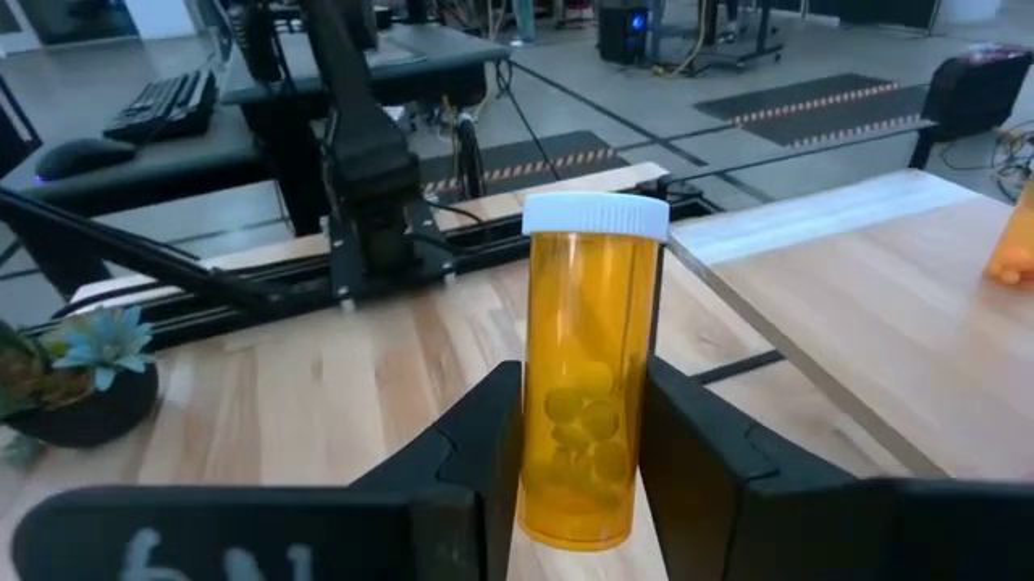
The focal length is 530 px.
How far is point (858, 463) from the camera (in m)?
0.343
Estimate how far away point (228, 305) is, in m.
0.512
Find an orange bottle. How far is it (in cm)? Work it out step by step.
Position in the image: (592, 389)
Endpoints: (524, 370), (646, 372)
Span in the image = sqrt((646 - 524)^2 + (372 - 370)^2) = 122 px
True span ≈ 2.2 cm
Distance from the camera = focal length * true span / span in the image = 530 * 2.2 / 122 = 9.6 cm
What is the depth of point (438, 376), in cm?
44.6
